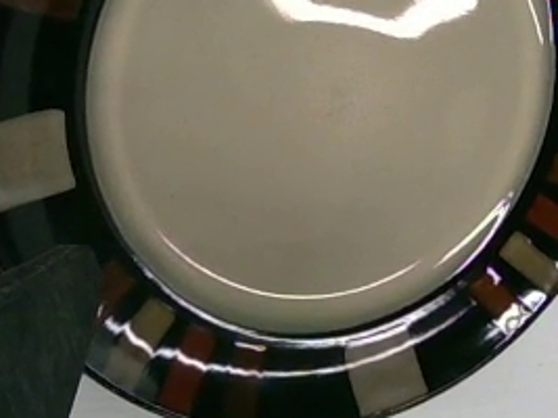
Say the depth of the spot at pixel 274,222. Answer in mm.

Roughly 267 mm.

Is the spot at pixel 381,205 located more distant from the camera compared to the spot at pixel 61,30? (yes/no)

Yes.

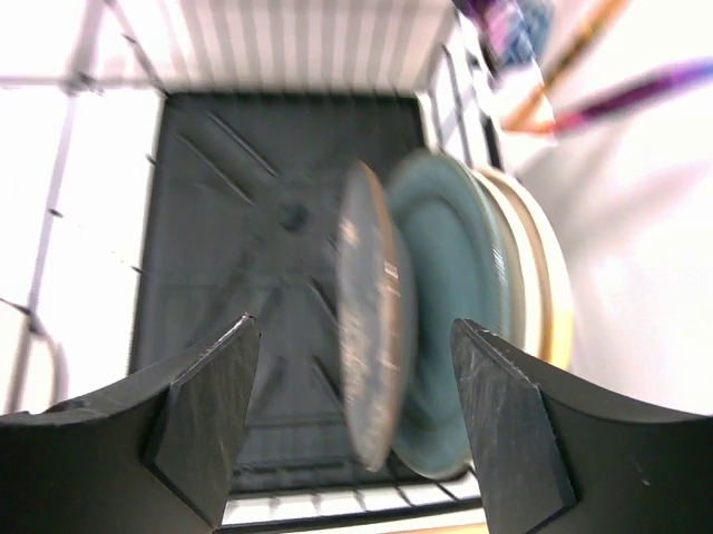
Say the depth of the spot at pixel 575,403. Answer in mm.

Roughly 73 mm.

Is the spot at pixel 474,249 located more distant from the camera compared to the spot at pixel 306,325? (yes/no)

No.

